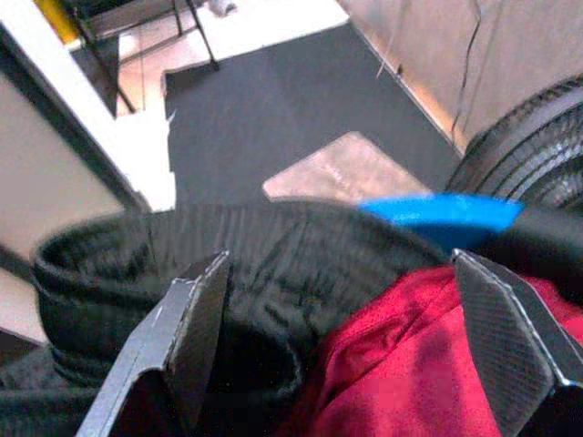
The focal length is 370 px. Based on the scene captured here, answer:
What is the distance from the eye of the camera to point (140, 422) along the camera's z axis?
0.067m

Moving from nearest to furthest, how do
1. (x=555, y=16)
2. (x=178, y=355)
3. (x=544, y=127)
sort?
(x=178, y=355) < (x=544, y=127) < (x=555, y=16)

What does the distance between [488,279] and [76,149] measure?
104.4 centimetres

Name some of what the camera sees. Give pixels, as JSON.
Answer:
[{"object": "red garment", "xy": [410, 363]}, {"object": "black garment", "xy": [273, 264]}]

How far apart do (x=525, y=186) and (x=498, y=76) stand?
545mm

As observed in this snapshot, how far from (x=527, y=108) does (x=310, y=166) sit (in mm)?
703

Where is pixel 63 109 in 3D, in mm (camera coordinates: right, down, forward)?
(-562, -263, 895)

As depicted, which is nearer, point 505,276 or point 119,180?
point 505,276

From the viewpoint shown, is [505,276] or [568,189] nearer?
[505,276]

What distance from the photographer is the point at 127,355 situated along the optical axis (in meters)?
0.070

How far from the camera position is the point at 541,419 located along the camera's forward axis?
0.230 ft

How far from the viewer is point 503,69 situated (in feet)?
2.695

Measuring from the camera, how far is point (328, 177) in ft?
3.429

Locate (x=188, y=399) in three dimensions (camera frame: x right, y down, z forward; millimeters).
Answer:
(-23, 39, 80)

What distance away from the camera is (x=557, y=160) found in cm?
40.6

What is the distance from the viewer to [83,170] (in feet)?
3.052

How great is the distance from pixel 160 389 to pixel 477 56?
101.8cm

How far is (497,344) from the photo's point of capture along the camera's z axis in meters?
0.086
